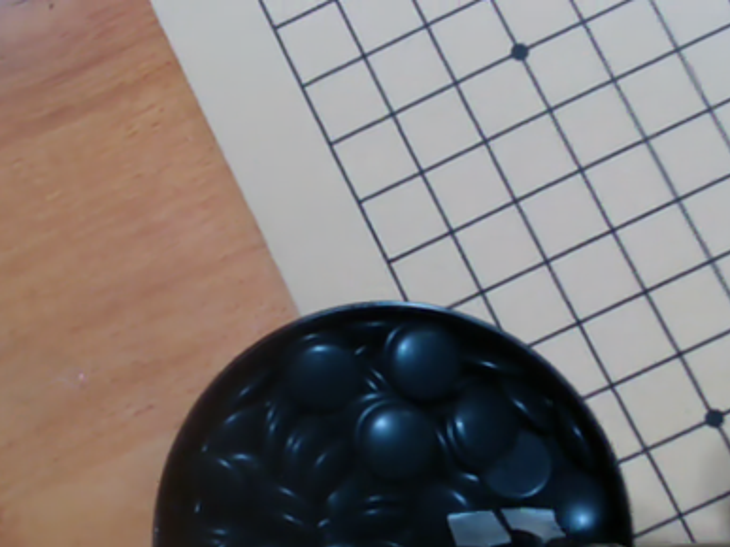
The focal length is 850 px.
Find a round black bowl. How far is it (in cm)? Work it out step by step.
Pixel: (387, 421)
Edge pixels: (159, 491), (585, 407)
Size in pixels = sqrt((585 - 159)^2 + (491 - 407)^2) = 434 px
Real size: about 11.9 cm
Depth = focal length * real size / size in pixels = 850 * 11.9 / 434 = 23.3 cm
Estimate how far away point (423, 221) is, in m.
0.286
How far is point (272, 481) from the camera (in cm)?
24.3
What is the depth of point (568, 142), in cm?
28.6
